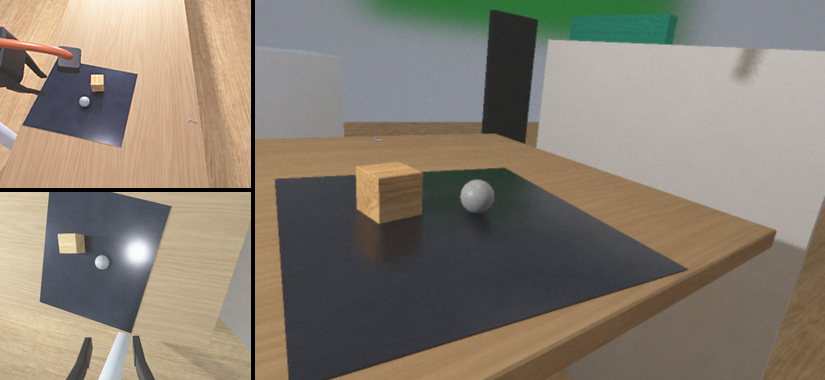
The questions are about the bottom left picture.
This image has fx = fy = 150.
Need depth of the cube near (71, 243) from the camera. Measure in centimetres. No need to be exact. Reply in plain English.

The camera sees the cube near (71, 243) at a depth of 38 centimetres.

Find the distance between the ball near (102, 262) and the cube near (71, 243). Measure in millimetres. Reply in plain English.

The ball near (102, 262) and the cube near (71, 243) sit about 93 millimetres from each other.

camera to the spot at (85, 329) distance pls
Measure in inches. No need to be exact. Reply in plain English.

The spot at (85, 329) lies at roughly 52 inches from the camera.

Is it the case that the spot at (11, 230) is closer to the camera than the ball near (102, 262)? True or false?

false

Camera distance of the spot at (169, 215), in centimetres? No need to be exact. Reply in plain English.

The camera is separated from the spot at (169, 215) by 37 centimetres.

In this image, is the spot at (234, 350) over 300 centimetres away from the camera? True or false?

false

